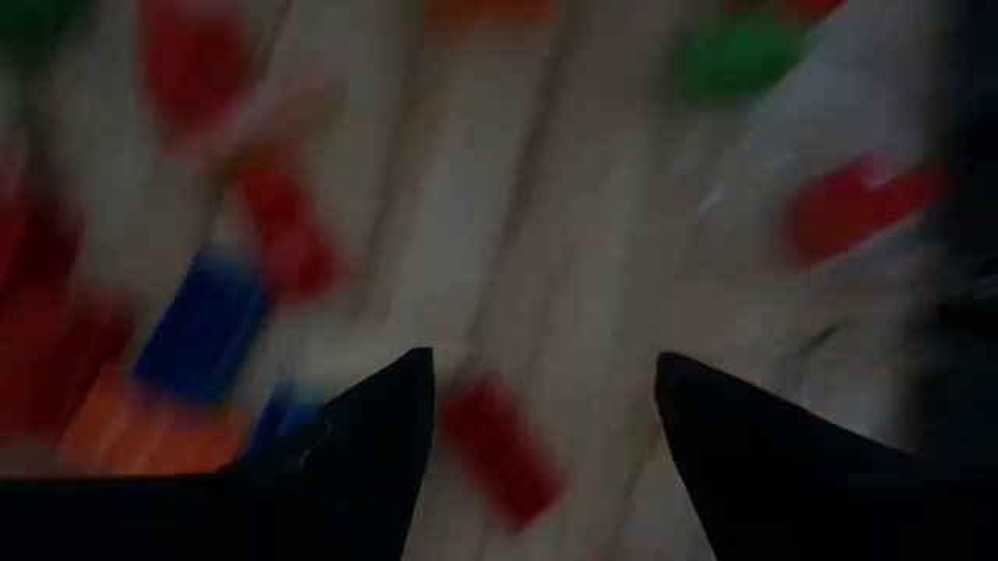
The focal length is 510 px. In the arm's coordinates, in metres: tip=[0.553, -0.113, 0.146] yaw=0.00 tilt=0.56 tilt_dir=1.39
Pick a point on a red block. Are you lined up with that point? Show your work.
Red block: pixel (484, 426)
Where the gripper would land: (488, 375)
Error right in the picture ≈ -0.002 m
Error up in the picture ≈ -0.024 m
Picture right, in the arm's axes = (cos(yaw), sin(yaw)) = (cos(0.00), sin(0.00)) = (1.000, 0.000)
Picture up, in the arm's axes = (-sin(yaw), cos(yaw)) = (0.000, 1.000)
Move = error right × picture right + error up × picture up = -0.002 × (1.000, 0.000) + (-0.024) × (0.000, 1.000) = (-0.002, -0.024) m
Goal = tip + move = (0.553, -0.113) + (-0.002, -0.024) = (0.551, -0.137) m
Length of the move = √((-0.002)² + (-0.024)²) = 0.024 m
Lined up (within 0.02 m)? 0.024 ≥ 0.02, so no
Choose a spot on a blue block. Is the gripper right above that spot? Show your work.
Blue block: pixel (198, 343)
Where the gripper would land: (488, 375)
Error right in the picture ≈ -0.134 m
Error up in the picture ≈ 0.014 m
Picture right, in the arm's axes = (cos(yaw), sin(yaw)) = (cos(0.00), sin(0.00)) = (1.000, 0.000)
Picture up, in the arm's axes = (-sin(yaw), cos(yaw)) = (0.000, 1.000)
Move = error right × picture right + error up × picture up = -0.134 × (1.000, 0.000) + 0.014 × (0.000, 1.000) = (-0.134, 0.014) m
Goal = tip + move = (0.553, -0.113) + (-0.134, 0.014) = (0.419, -0.099) m
Length of the move = √((-0.134)² + 0.014²) = 0.135 m
Lined up (within 0.02 m)? 0.135 ≥ 0.02, so no
